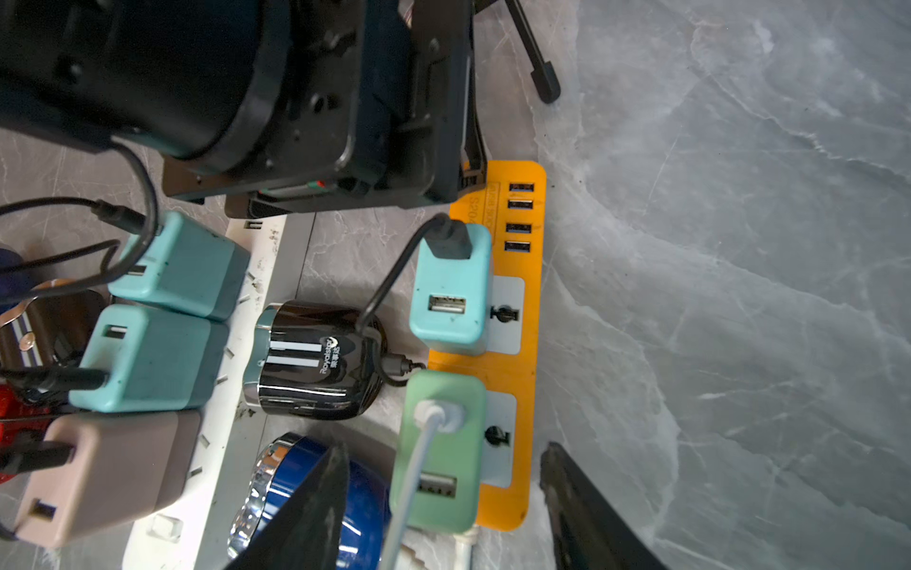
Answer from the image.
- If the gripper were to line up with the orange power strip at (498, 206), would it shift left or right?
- Right for the orange power strip at (498, 206).
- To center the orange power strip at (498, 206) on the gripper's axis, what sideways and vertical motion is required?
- It's 2.6 cm to the right and 4.5 cm up in the gripper's frame.
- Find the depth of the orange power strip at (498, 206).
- It's about 16.5 cm away.
